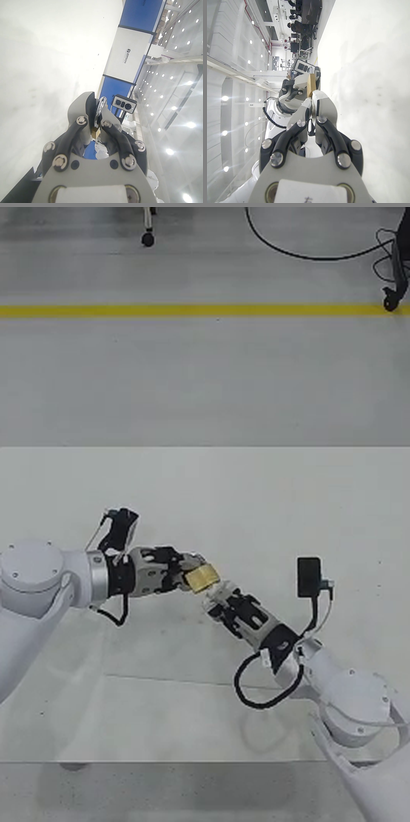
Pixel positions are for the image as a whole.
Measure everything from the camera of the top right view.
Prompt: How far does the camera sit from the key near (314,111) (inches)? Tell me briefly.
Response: From the lens, the key near (314,111) is about 4.4 inches away.

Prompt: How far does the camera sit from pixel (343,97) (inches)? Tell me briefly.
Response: From the lens, pixel (343,97) is about 11.5 inches away.

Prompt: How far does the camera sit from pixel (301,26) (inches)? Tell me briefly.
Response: From the lens, pixel (301,26) is about 148.2 inches away.

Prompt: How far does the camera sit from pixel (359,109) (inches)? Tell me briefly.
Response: From the lens, pixel (359,109) is about 8.6 inches away.

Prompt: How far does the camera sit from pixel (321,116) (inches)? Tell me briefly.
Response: From the lens, pixel (321,116) is about 3.5 inches away.

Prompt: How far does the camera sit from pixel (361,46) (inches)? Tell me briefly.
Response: From the lens, pixel (361,46) is about 7.8 inches away.

